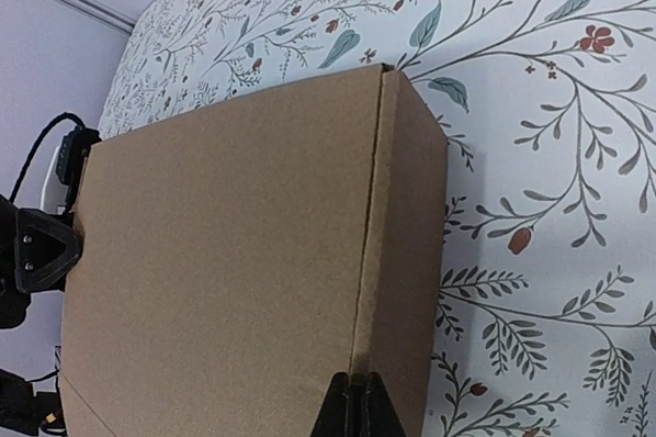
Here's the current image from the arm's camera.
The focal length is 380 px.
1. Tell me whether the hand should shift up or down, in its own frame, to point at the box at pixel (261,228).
up
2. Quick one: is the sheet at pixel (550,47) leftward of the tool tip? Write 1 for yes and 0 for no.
0
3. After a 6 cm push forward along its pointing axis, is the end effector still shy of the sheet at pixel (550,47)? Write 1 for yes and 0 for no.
1
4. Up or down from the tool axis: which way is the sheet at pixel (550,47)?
up
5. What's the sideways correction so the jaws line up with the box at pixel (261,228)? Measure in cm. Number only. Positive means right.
-3.3
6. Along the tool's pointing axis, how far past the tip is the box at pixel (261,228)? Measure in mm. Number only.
48
